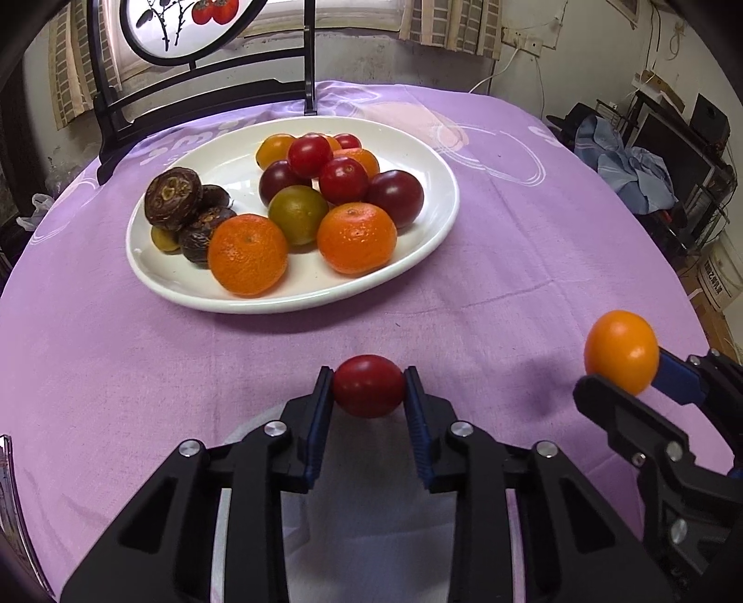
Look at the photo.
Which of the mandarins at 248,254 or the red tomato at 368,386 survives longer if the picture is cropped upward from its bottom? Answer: the mandarins
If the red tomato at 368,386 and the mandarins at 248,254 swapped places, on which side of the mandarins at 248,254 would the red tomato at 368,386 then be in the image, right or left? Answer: left
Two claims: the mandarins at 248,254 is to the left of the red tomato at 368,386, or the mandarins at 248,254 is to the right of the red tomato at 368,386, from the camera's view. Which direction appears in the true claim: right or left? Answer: left
